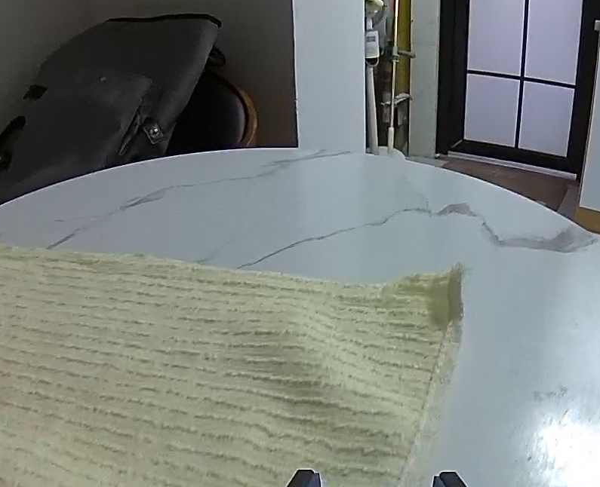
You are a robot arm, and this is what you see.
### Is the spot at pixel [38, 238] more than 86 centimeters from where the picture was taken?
no

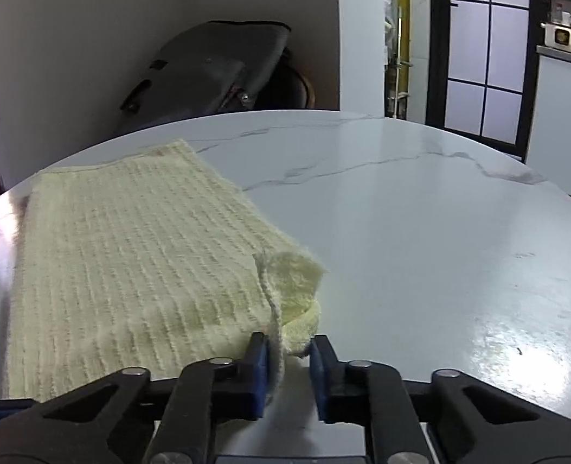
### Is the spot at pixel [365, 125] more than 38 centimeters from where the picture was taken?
yes

